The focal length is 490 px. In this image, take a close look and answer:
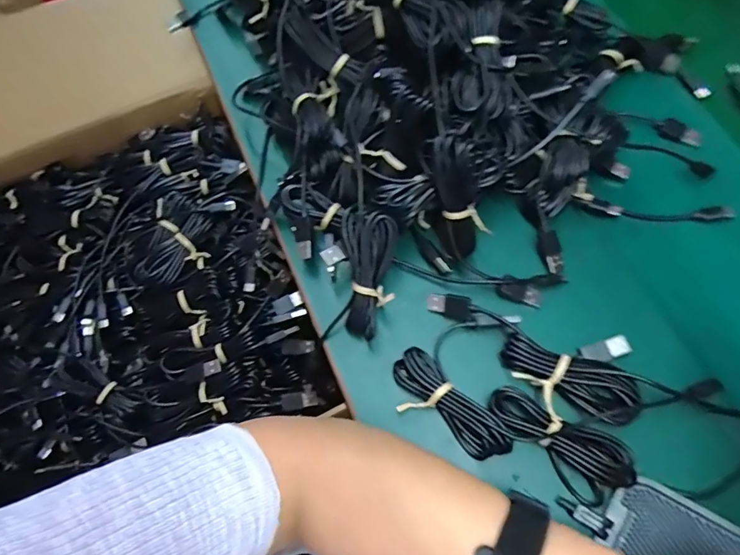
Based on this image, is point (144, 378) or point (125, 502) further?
point (144, 378)

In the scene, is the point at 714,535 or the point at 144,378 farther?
the point at 144,378

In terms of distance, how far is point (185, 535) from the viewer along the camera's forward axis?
222 millimetres

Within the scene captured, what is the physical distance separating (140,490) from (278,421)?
0.293 feet

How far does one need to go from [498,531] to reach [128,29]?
2.605 ft

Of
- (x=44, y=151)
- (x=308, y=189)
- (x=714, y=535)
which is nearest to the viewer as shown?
(x=714, y=535)

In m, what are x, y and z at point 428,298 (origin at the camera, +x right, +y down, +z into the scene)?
(0.042, 0.015, 0.357)

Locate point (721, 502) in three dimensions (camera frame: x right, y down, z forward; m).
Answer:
(0.210, 0.134, 0.293)

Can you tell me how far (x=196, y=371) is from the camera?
1.364 ft

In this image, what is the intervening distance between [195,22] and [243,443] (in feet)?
1.413

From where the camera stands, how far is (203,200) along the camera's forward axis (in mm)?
485

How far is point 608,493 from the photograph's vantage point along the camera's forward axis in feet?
0.987

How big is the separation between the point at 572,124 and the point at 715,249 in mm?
145

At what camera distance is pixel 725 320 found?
0.380m

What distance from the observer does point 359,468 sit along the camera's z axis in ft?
0.861

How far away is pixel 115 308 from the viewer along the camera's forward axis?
0.456 metres

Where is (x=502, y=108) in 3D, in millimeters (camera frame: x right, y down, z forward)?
(91, -117, 342)

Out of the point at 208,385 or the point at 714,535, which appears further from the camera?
the point at 208,385

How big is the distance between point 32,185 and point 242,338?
1.030 feet

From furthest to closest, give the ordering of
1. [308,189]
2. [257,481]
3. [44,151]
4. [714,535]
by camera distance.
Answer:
[44,151] → [308,189] → [714,535] → [257,481]

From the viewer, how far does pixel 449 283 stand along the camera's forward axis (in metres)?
0.358

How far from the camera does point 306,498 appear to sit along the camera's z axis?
26.3 centimetres

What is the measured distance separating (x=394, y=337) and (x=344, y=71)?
0.683 ft
